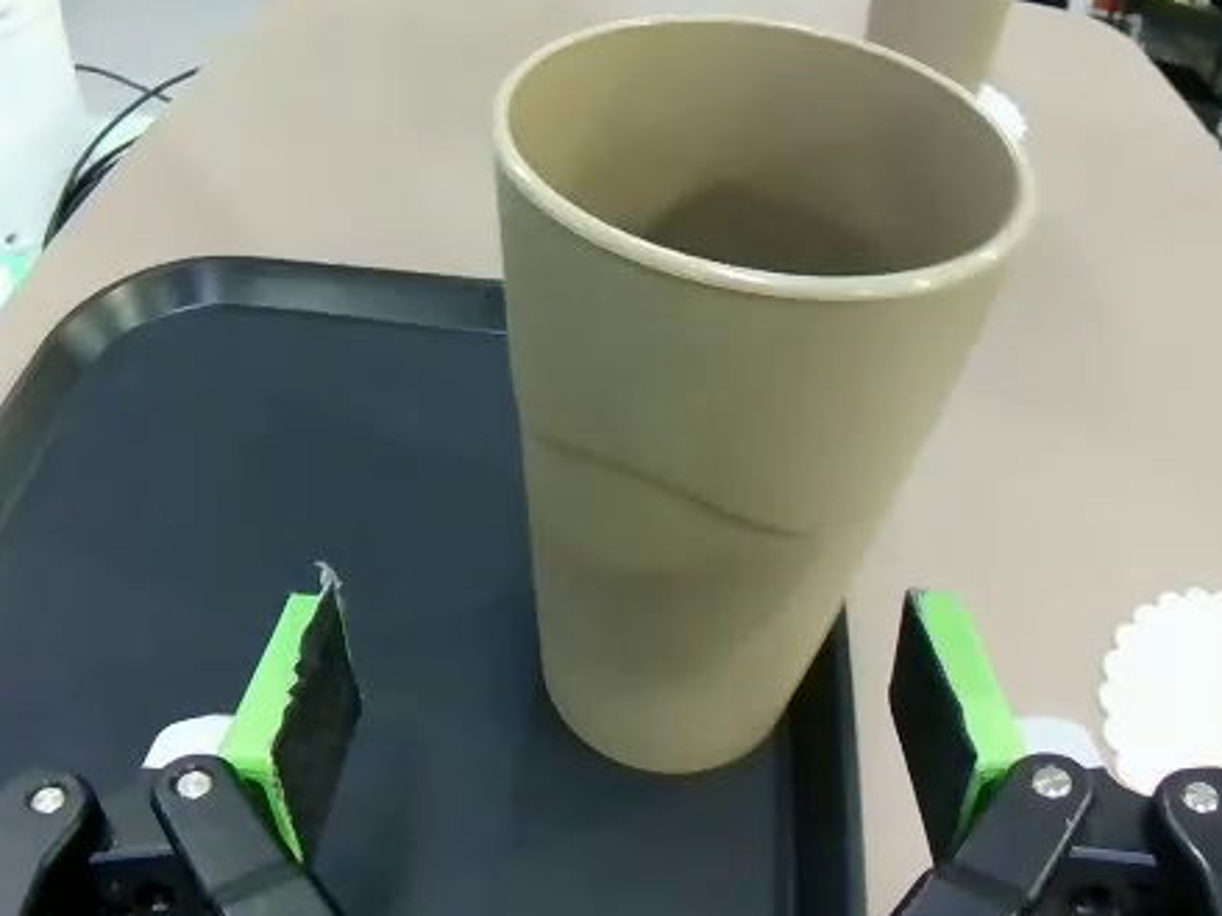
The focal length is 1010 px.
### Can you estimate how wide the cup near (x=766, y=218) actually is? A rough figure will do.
Somewhere near 7 cm.

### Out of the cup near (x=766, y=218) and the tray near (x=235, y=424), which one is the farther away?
the tray

